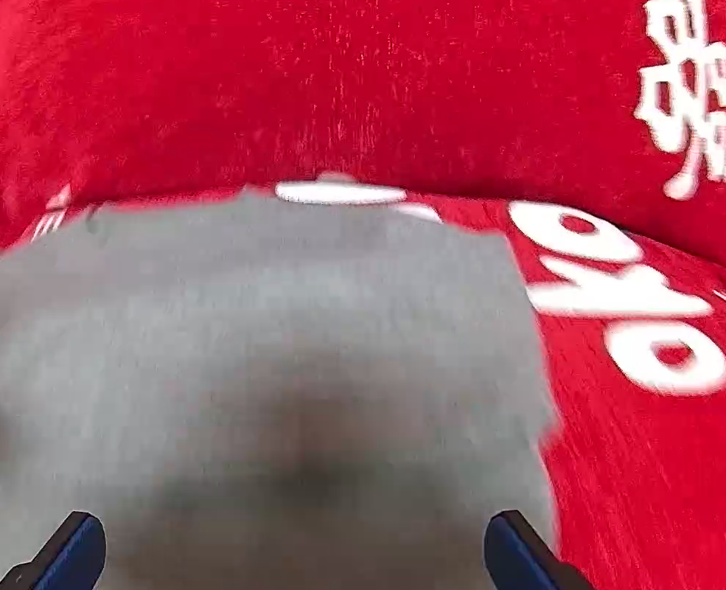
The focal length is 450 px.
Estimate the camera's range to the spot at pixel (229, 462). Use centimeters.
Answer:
~16.3 cm
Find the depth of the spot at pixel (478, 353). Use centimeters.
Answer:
~21.4 cm
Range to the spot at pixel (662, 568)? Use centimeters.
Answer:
~13.9 cm
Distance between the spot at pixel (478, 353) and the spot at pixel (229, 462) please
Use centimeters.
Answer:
~12.5 cm
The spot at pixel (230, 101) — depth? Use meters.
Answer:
~0.298 m
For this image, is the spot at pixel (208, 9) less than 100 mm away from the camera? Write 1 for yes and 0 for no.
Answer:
0
